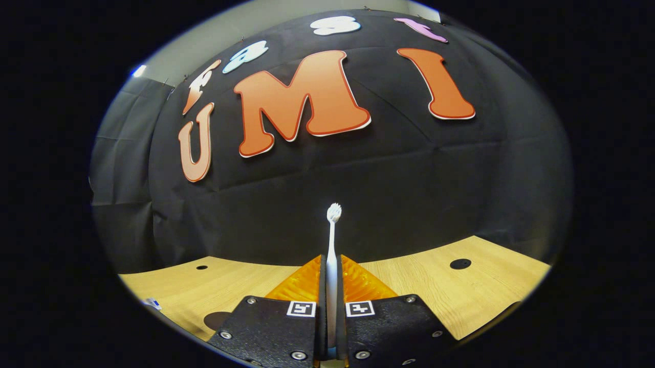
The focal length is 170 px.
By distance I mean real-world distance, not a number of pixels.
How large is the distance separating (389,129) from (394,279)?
37.7 centimetres

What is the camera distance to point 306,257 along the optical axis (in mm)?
440

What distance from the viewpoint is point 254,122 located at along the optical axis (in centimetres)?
38.7

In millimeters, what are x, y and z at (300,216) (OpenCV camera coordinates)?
(-74, 84, 418)

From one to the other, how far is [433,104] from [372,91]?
0.153m

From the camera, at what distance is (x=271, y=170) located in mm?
408

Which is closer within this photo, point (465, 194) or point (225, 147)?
point (465, 194)

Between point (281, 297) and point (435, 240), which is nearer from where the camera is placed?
point (281, 297)

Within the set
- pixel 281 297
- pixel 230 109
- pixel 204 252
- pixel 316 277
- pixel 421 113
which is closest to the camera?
pixel 281 297

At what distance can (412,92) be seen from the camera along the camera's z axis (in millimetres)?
292

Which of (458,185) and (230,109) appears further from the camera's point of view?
(230,109)

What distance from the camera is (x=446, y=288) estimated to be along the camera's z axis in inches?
7.20

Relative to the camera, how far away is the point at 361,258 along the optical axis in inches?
16.03

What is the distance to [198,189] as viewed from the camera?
1.612 ft

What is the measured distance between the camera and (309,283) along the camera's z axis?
0.087m

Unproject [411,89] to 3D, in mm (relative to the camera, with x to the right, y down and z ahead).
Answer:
(199, -272, 291)

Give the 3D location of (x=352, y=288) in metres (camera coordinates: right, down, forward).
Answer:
(0.014, 0.068, 0.082)

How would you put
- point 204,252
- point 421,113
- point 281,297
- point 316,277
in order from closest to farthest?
point 281,297
point 316,277
point 421,113
point 204,252

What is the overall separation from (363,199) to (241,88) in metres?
0.525

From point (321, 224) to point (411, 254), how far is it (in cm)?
26.8

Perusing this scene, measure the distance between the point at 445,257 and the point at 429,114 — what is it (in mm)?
393

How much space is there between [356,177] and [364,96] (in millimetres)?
220

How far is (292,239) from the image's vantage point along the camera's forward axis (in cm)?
43.8
